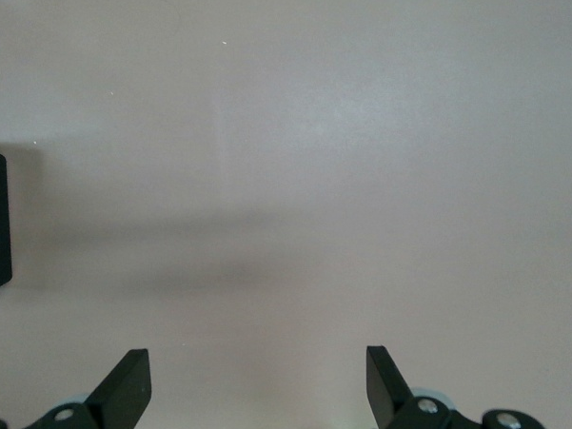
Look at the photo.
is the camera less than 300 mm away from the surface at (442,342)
no
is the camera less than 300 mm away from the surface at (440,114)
no
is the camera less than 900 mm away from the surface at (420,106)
yes
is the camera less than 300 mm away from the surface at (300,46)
no
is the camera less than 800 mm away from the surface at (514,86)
yes
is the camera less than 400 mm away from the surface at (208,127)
no
